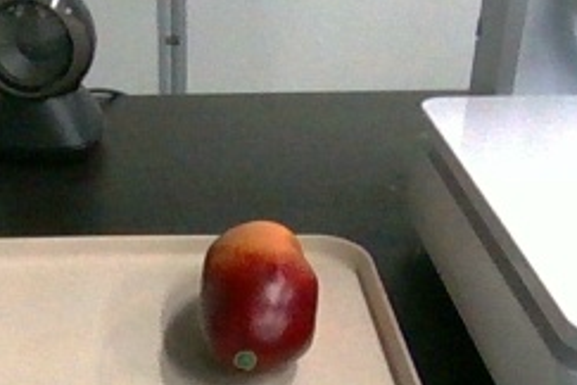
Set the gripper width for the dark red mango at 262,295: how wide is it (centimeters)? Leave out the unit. 5.8
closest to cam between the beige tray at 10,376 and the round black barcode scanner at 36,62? beige tray
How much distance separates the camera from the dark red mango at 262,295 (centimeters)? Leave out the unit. 46.5
